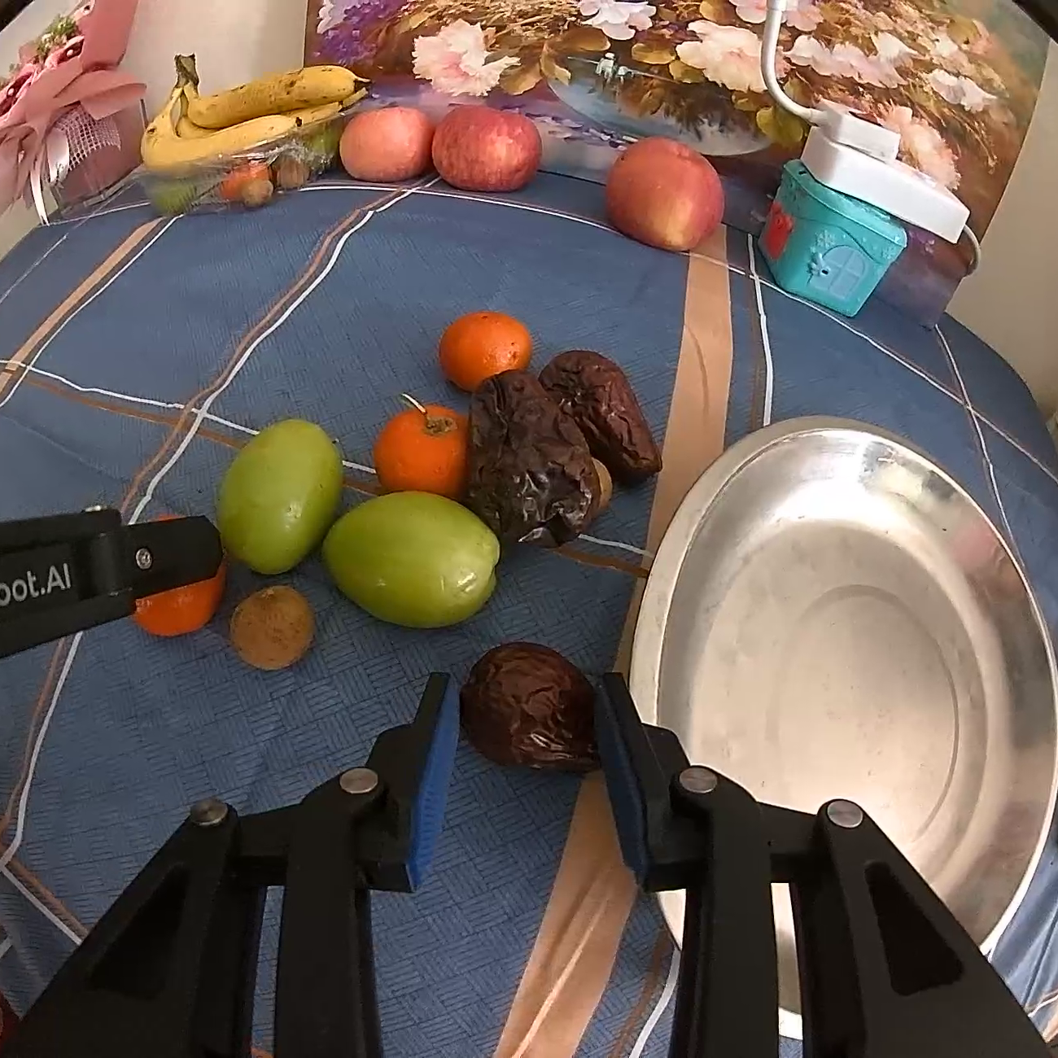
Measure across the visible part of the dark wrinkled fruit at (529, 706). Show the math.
Actual size ≈ 3.3 cm
Endpoints: (529, 642), (529, 768)
Size in pixels = 768 - 642 = 126 px
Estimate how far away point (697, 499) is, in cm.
14.3
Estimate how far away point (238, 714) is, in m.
0.133
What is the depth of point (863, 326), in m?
0.260
